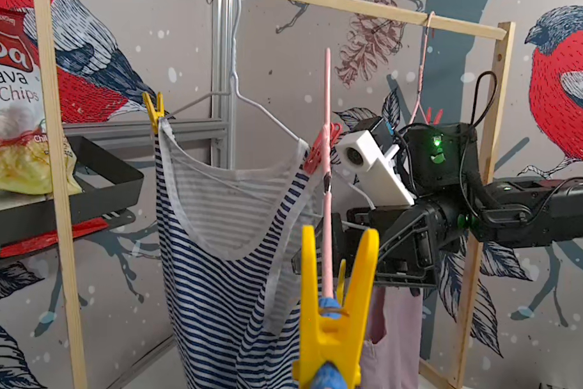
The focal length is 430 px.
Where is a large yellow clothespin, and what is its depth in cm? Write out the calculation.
Pixel: (331, 337)
Endpoints: (300, 318), (366, 323)
Size in the image = √((366 − 300)² + (323 − 318)²) = 66 px
True size ≈ 1.7 cm
Distance = focal length × true size / size in the image = 430 × 1.7 / 66 = 11.1 cm
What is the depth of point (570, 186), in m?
0.446
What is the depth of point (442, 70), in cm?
79.9
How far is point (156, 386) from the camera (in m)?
0.765
